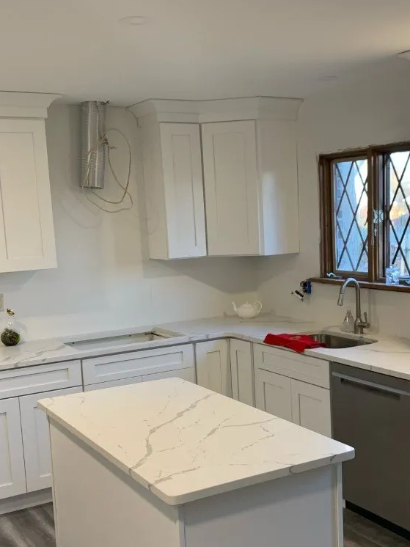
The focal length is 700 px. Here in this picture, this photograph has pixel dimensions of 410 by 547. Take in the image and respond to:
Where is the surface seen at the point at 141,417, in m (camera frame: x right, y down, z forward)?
(-0.24, 0.54, 2.62)

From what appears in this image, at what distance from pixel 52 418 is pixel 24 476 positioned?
52.4 inches

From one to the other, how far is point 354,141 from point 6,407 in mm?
2527

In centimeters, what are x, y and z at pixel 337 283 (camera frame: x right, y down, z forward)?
(84, 6, 444)

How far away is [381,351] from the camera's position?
3.62m

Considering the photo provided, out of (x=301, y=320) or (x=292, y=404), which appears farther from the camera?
(x=301, y=320)

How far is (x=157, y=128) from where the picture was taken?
4.57m

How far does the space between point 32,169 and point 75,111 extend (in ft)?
1.96

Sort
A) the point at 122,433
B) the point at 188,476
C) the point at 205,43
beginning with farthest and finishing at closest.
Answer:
1. the point at 205,43
2. the point at 122,433
3. the point at 188,476

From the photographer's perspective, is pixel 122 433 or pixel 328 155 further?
pixel 328 155

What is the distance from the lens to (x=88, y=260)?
185 inches

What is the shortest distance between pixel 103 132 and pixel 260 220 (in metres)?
1.14

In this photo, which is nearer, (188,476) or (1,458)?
(188,476)

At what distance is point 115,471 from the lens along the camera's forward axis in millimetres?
2353

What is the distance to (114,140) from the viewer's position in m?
4.74

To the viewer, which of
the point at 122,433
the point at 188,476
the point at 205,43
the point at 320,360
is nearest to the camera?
the point at 188,476

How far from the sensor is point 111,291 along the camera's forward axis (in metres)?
4.79

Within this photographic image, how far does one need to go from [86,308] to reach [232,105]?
1.63 m

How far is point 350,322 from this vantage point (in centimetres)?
425

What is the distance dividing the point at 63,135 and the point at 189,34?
1.82m

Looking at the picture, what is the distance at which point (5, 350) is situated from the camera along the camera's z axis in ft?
13.9

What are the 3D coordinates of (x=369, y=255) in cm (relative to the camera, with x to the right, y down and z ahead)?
(98, -11, 418)

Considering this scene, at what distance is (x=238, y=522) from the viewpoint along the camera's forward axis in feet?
6.59
